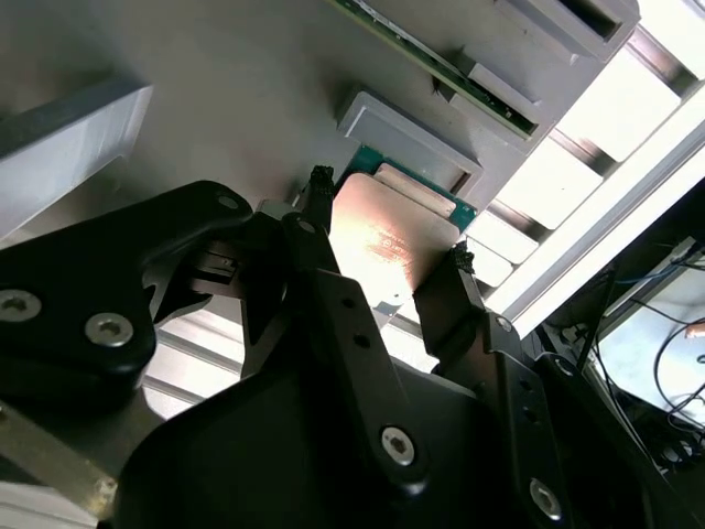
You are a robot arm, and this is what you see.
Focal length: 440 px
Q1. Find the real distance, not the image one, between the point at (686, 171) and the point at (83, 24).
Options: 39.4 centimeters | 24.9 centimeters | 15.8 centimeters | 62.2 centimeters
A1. 24.9 centimeters

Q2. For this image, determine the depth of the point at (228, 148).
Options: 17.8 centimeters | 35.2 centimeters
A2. 17.8 centimeters

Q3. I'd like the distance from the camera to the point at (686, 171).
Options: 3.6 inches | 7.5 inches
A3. 7.5 inches

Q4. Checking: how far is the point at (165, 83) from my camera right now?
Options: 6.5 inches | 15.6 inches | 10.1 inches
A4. 6.5 inches

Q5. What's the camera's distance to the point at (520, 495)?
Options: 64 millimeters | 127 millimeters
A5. 64 millimeters

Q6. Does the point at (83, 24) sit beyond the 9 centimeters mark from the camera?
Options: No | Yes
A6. Yes

